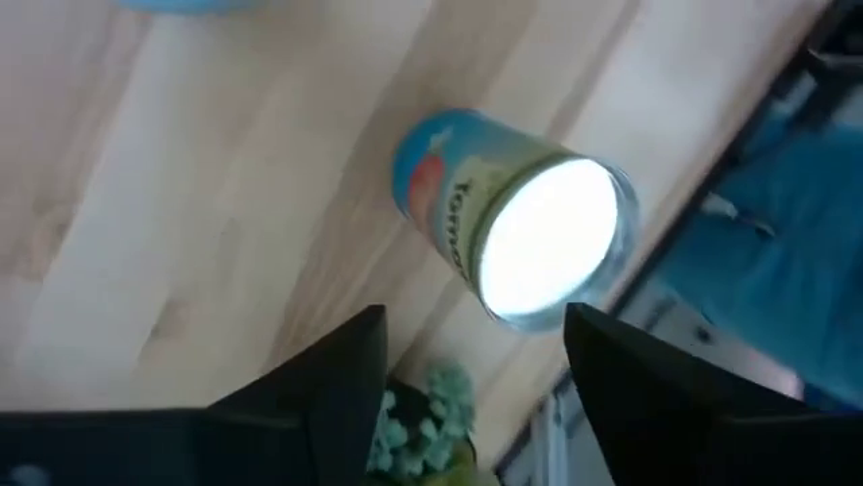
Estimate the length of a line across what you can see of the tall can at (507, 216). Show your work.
True size ≈ 5.8 cm
Edge pixels: (476, 294), (539, 139)
Size in pixels = √((539 − 476)² + (294 − 139)²) = 167 px
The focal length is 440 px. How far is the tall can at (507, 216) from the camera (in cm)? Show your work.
Depth = focal length × true size / size in pixels = 440 × 5.8 / 167 = 15.3 cm
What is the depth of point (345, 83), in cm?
19.6
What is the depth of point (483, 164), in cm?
15.6
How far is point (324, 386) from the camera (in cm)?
6.4
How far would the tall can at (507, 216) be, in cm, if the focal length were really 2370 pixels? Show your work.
Depth = focal length × true size / size in pixels = 2370 × 5.8 / 167 = 82.3 cm
